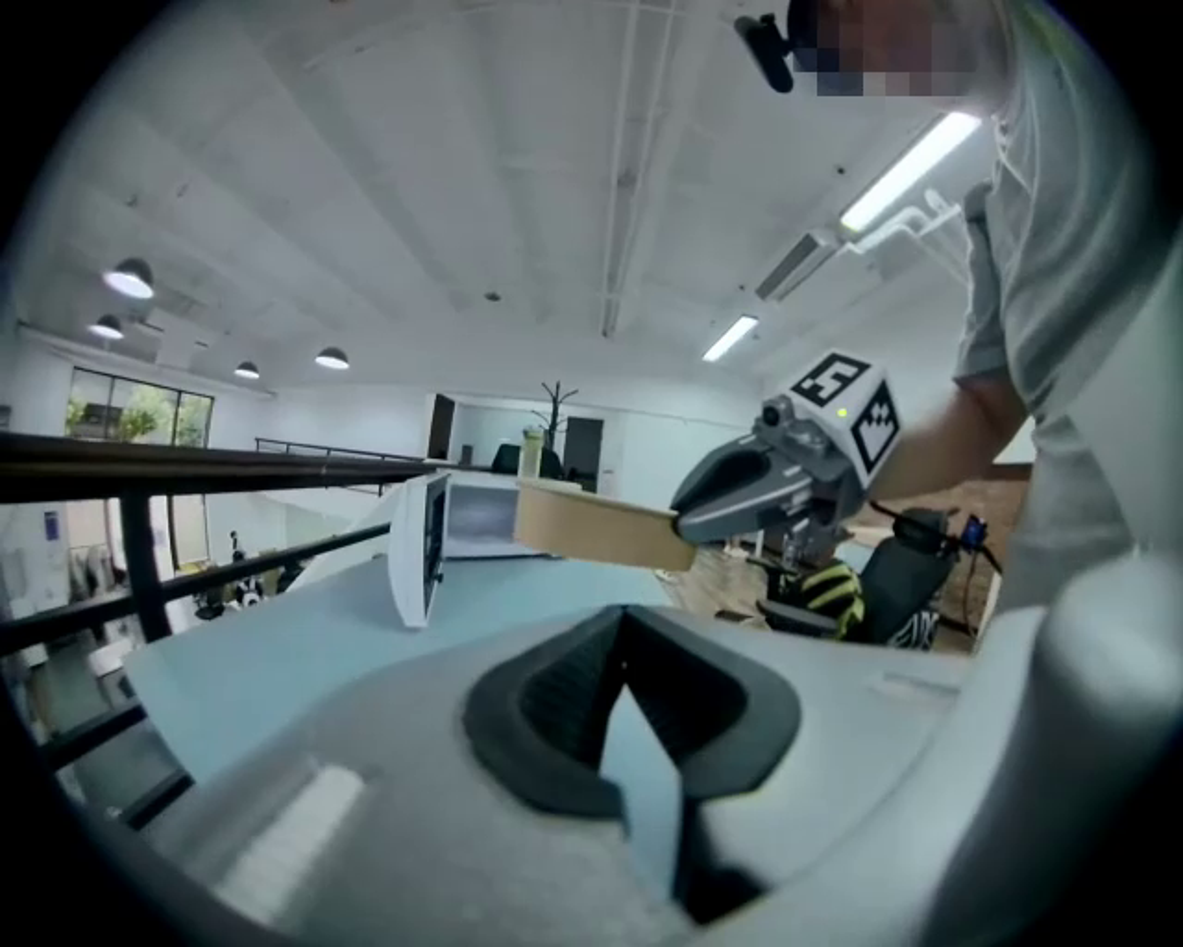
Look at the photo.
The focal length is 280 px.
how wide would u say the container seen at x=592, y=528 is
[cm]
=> 4.5 cm or so.
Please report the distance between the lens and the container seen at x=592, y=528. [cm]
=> Roughly 18.7 cm.
